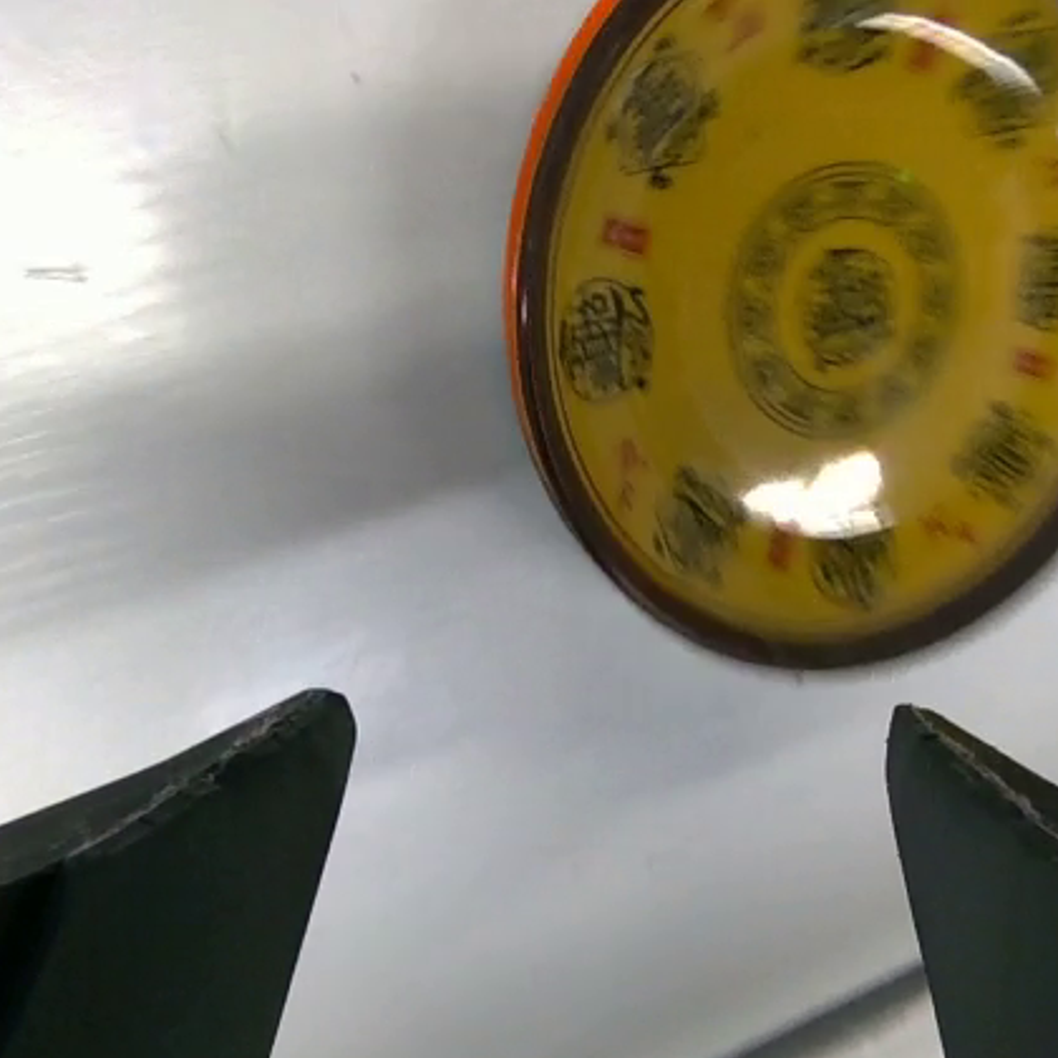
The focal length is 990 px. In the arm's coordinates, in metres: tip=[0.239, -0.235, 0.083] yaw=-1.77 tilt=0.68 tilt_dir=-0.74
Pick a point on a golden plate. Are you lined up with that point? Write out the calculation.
Golden plate: at (845, 248)
Spot straight below the gripper: (502, 600)
Offset right in the picture ≈ 0.067 m
Offset up in the picture ≈ 0.071 m
Picture right, in the arm's axes = (cos(yaw), sin(yaw)) = (cos(-1.77), sin(-1.77)) = (-0.198, -0.980)
Picture up, in the arm's axes = (-sin(yaw), cos(yaw)) = (0.980, -0.198)
Move = offset right · picture right + offset up · picture up = 0.067 · (-0.198, -0.980) + 0.071 · (0.980, -0.198) = (0.056, -0.080) m
Goal = tip + move = (0.239, -0.235) + (0.056, -0.080) = (0.295, -0.315) m
Distance to move = √(0.056² + (-0.080)²) = 0.098 m
Lined up (within 0.02 m)? 0.098 ≥ 0.02, so no
